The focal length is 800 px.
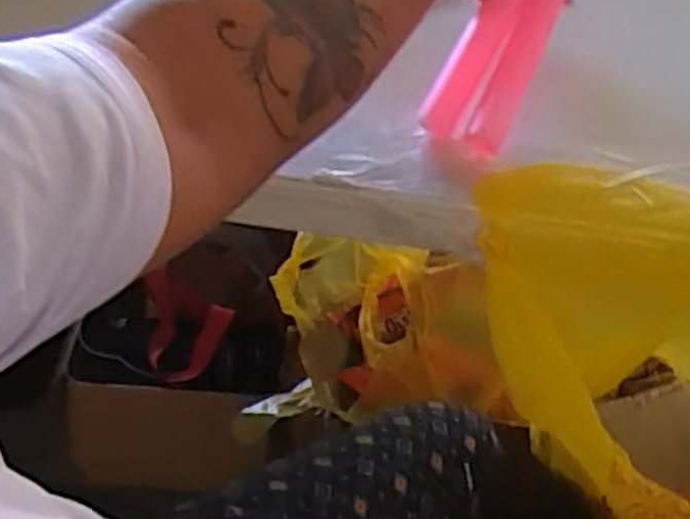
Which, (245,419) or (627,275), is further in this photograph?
(245,419)

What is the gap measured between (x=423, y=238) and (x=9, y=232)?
256 millimetres

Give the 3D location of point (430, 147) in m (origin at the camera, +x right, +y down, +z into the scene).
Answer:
(0.053, -0.066, 0.483)

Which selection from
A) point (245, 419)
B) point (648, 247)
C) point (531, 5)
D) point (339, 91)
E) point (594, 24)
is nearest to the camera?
point (339, 91)

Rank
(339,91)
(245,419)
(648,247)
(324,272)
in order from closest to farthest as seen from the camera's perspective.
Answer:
1. (339,91)
2. (648,247)
3. (245,419)
4. (324,272)

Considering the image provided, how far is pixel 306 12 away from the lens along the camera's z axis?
37.9 cm

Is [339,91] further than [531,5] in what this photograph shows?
No

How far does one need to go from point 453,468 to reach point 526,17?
1.031 feet

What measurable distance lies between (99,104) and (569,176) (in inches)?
10.32

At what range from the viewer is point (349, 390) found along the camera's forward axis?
872 mm

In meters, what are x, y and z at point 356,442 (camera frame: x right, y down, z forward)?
(0.009, 0.133, 0.572)

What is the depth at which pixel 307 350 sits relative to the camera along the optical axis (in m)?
0.876

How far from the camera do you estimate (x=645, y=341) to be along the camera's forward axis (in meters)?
0.482

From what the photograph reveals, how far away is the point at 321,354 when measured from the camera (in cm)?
88.5

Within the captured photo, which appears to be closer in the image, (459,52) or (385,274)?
(459,52)

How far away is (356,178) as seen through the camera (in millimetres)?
469

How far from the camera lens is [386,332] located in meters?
0.865

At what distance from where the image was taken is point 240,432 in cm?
81.0

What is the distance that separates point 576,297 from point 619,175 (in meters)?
0.077

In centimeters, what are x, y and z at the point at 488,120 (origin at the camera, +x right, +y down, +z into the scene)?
(8.4, -8.0, 46.1)

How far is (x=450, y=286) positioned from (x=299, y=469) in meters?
0.318

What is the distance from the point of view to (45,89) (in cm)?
29.3

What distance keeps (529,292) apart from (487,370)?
0.380 metres
